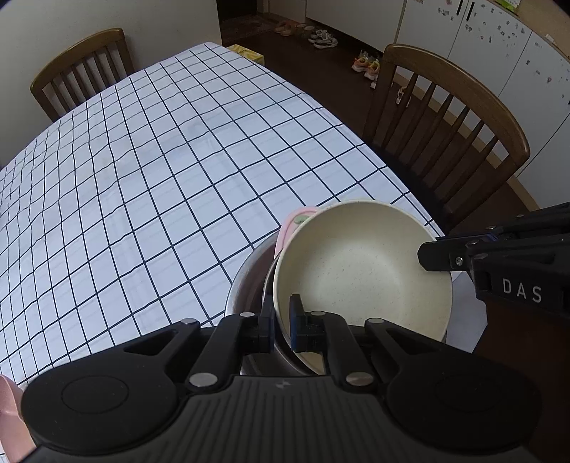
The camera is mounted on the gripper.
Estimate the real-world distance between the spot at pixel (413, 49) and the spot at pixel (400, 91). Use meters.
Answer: ~1.205 meters
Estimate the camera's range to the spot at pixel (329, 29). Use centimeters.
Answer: The spot at pixel (329, 29) sits about 185.9 centimeters away.
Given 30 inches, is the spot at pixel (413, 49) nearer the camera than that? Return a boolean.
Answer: True
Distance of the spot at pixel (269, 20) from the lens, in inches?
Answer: Its depth is about 85.1 inches.
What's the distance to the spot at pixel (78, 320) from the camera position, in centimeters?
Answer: Estimated at 23.9 centimeters.
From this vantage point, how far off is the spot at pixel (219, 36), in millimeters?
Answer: Looks like 1019 millimeters.
